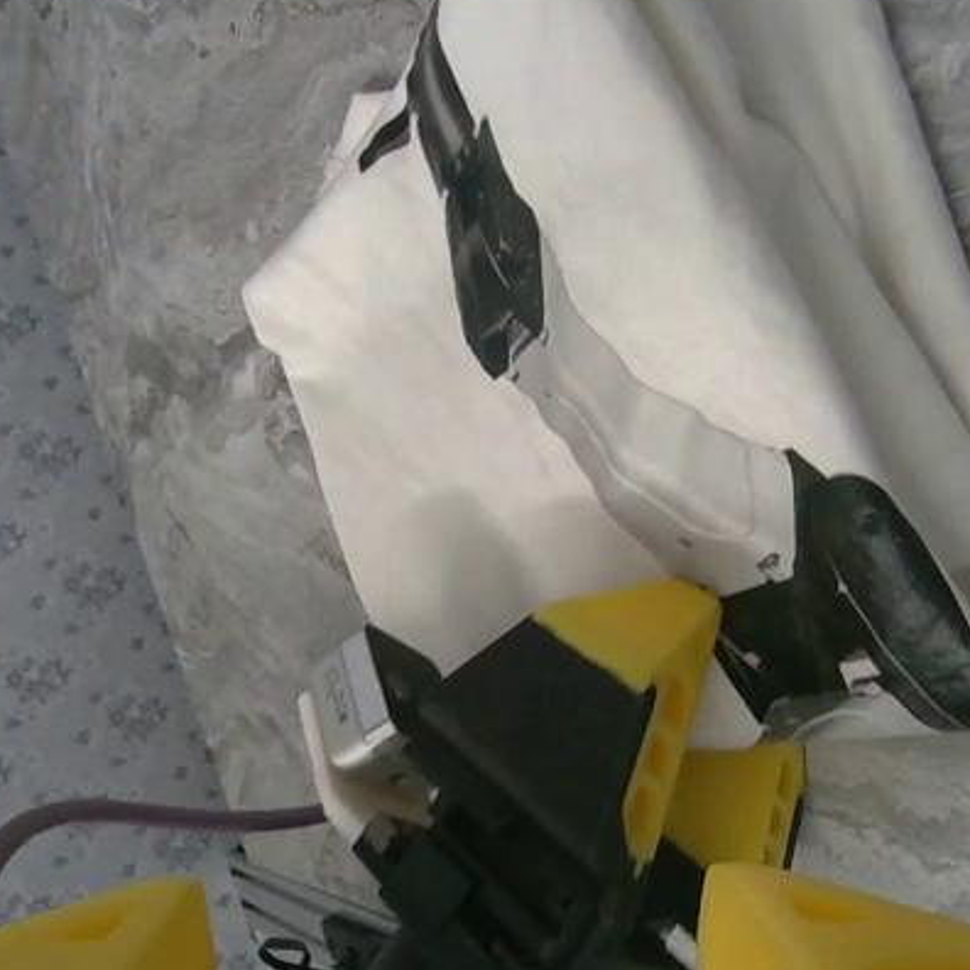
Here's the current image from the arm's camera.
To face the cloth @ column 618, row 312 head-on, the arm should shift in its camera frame up.
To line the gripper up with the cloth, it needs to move 38 millimetres to the right.
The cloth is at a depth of 211 millimetres.
